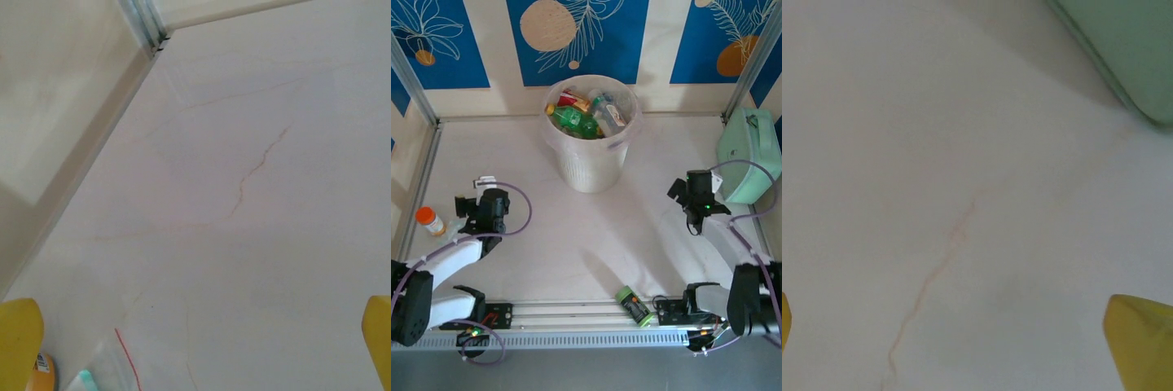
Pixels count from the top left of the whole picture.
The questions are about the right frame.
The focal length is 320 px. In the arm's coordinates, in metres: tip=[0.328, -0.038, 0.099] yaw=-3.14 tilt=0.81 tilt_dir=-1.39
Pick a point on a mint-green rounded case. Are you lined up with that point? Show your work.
Mint-green rounded case: at (1140, 57)
Going straight down, the gripper lands at: (974, 306)
Offset right in the image ≈ 0.090 m
Offset up in the image ≈ 0.121 m
Image right, in the arm's axes = (cos(yaw), sin(yaw)) = (cos(-3.14), sin(-3.14)) = (-1.000, -0.002)
Image up, in the arm's axes = (-sin(yaw), cos(yaw)) = (0.002, -1.000)
Move = offset right * image right + offset up * image up = 0.090 * (-1.000, -0.002) + 0.121 * (0.002, -1.000) = (-0.090, -0.121) m
Goal = tip + move = (0.328, -0.038) + (-0.090, -0.121) = (0.238, -0.159) m
Distance to move = sqrt((-0.090)^2 + (-0.121)^2) = 0.151 m
Lined up (within 0.02 m)? 0.151 >= 0.02, so no
